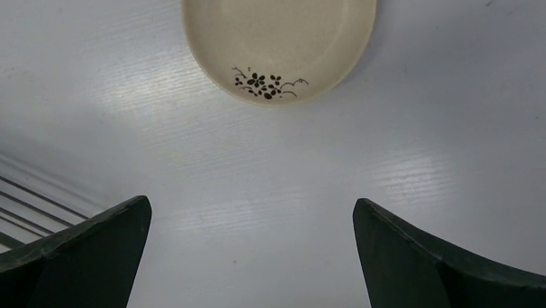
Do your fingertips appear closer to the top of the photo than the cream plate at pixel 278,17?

No.

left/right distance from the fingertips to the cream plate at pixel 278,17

2.2 cm right, approximately.

